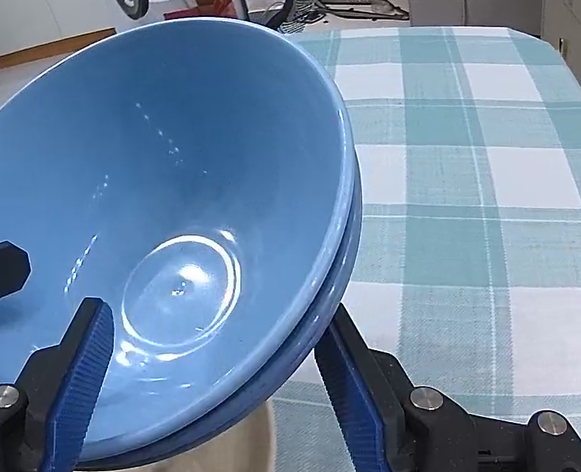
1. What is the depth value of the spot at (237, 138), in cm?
18 cm
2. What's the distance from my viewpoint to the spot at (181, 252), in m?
0.19 m
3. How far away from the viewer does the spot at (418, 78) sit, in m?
0.46 m
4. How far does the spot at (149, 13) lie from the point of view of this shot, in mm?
1667 mm
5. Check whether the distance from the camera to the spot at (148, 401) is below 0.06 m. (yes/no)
No
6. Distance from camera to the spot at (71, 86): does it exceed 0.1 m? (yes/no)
Yes
